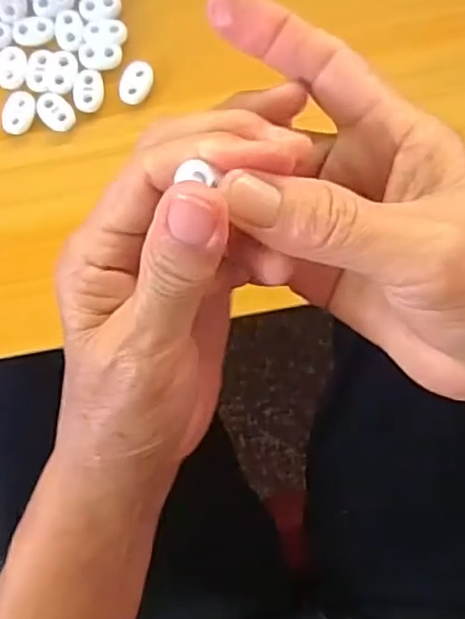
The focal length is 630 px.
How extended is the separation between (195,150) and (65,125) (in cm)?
15.6

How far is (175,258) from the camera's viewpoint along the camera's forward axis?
0.184m

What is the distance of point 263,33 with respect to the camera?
20.6 cm

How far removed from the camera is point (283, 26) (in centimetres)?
20.6

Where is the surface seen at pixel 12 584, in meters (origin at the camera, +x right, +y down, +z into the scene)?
(-0.087, 0.107, 0.252)

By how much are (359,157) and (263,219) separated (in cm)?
4.9

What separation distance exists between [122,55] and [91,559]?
24.0cm

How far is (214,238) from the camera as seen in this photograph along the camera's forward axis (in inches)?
7.12

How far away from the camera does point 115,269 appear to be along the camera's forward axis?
204mm

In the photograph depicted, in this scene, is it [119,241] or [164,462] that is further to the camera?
[164,462]

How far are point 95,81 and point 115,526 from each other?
0.216 meters

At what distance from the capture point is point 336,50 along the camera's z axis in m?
0.207

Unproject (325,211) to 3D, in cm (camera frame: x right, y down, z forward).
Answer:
(2.7, -2.9, 18.4)

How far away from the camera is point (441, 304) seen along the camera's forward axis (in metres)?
0.186

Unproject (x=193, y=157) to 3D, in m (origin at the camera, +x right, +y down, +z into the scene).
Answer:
(-0.012, -0.047, 0.188)

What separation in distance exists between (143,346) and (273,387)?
0.655 m

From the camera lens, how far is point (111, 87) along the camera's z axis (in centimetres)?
31.9

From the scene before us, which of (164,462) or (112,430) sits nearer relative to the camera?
(112,430)

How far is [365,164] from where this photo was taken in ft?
0.697

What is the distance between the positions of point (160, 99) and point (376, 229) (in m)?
0.180
